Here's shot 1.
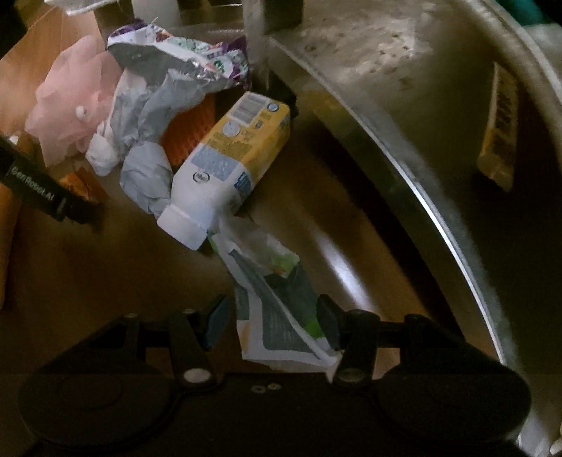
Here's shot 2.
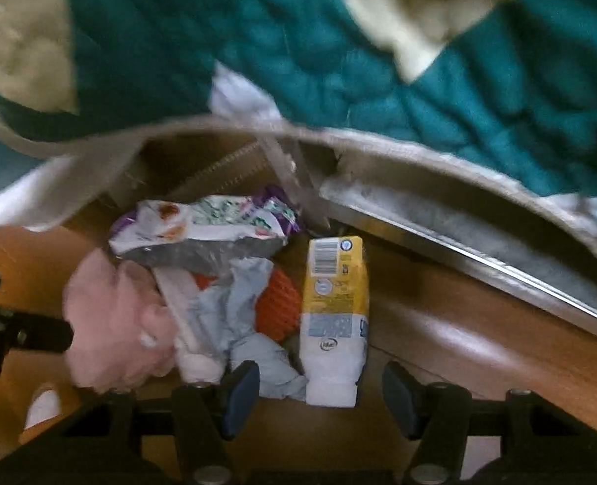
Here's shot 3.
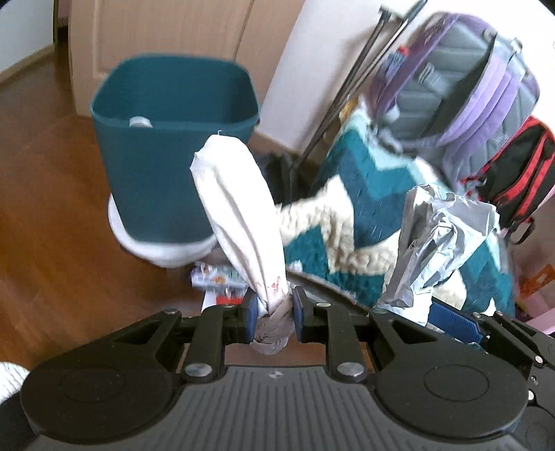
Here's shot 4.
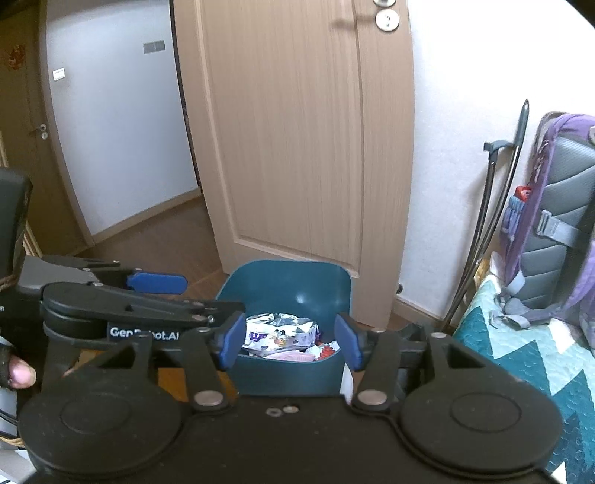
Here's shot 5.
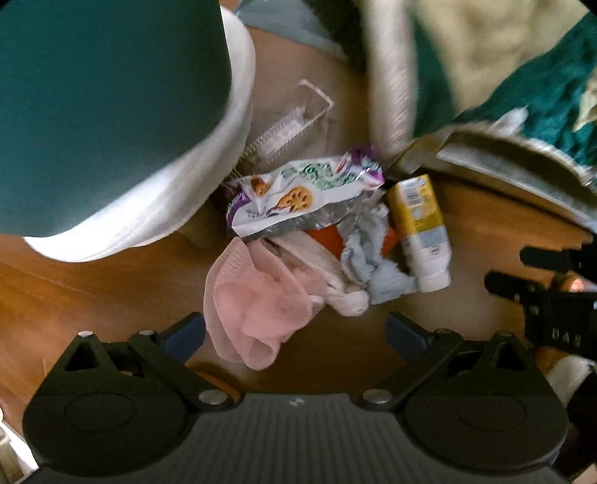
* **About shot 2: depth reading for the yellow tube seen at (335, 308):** 10.4 inches.
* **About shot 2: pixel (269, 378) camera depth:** 10.5 inches.
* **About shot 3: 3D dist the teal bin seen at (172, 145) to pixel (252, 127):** 3.7 inches.
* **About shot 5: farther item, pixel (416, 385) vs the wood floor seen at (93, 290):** The wood floor seen at (93, 290).
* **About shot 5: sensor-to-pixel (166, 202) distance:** 6.0 inches.
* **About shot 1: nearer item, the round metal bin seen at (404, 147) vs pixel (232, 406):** Pixel (232, 406).
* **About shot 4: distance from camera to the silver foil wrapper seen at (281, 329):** 20.8 inches.
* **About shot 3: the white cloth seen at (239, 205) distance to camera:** 5.4 inches.
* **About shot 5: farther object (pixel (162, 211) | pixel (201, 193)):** Pixel (201, 193).
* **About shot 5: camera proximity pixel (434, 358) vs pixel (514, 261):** Pixel (434, 358).
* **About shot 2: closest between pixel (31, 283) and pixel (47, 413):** Pixel (47, 413).
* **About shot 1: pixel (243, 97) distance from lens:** 7.2 inches.
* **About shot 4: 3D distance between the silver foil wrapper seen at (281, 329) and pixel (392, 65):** 23.9 inches.
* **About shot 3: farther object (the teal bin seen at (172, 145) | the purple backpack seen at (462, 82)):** The purple backpack.
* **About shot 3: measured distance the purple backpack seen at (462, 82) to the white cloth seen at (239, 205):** 21.8 inches.
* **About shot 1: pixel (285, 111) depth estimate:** 7.2 inches.
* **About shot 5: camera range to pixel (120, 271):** 12.4 inches.
